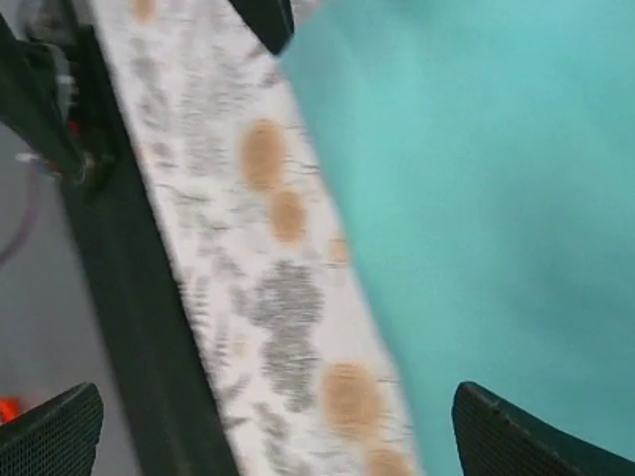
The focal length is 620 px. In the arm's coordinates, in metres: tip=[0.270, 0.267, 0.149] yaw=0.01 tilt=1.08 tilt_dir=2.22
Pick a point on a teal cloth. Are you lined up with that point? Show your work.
Teal cloth: pixel (544, 112)
Where the gripper would land if lowered vertically: (538, 345)
Offset right in the image ≈ 0.001 m
Offset up in the image ≈ 0.088 m
Image right, in the arm's axes = (cos(yaw), sin(yaw)) = (cos(0.01), sin(0.01)) = (1.000, 0.010)
Image up, in the arm's axes = (-sin(yaw), cos(yaw)) = (-0.010, 1.000)
Move = offset right · image right + offset up · image up = 0.001 · (1.000, 0.010) + 0.088 · (-0.010, 1.000) = (0.000, 0.088) m
Goal = tip + move = (0.270, 0.267) + (0.000, 0.088) = (0.270, 0.355) m
Distance to move = √(0.000² + 0.088²) = 0.088 m
Lined up (within 0.02 m)? 0.088 ≥ 0.02, so no
